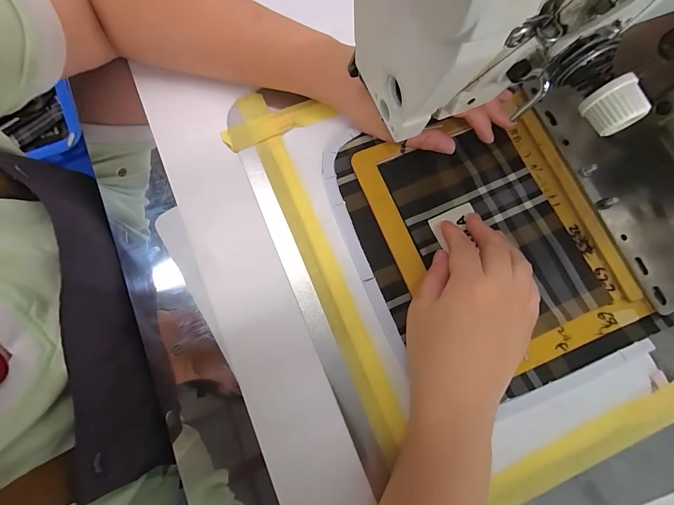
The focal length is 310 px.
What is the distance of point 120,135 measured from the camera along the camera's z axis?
31.9 centimetres

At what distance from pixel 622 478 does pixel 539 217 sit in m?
0.20

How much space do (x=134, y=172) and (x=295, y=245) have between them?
0.23m

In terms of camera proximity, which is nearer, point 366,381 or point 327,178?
point 366,381

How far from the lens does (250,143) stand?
0.904 ft

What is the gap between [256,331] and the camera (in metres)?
0.27

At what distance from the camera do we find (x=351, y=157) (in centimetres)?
27.3

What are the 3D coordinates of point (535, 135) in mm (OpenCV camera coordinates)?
(174, -102, 272)

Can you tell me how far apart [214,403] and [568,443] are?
0.51 m

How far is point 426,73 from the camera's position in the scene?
0.427 feet

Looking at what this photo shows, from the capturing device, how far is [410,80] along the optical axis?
0.14 metres

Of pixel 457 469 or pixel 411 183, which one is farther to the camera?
pixel 411 183

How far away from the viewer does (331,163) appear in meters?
0.27

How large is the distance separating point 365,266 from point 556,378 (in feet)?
0.56

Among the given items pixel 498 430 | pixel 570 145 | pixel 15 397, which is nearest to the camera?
pixel 15 397

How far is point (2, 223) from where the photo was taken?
0.20 metres

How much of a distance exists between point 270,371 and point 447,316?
14.9cm

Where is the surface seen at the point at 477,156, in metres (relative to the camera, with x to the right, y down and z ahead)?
(0.125, -0.085, 0.276)

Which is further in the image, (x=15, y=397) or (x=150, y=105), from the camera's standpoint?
(x=150, y=105)

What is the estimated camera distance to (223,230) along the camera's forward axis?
0.868 feet

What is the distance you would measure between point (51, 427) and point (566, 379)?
35.2 centimetres

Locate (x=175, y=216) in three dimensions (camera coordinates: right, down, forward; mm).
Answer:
(-137, -30, 264)

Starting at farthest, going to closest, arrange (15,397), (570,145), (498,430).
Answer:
(570,145)
(498,430)
(15,397)
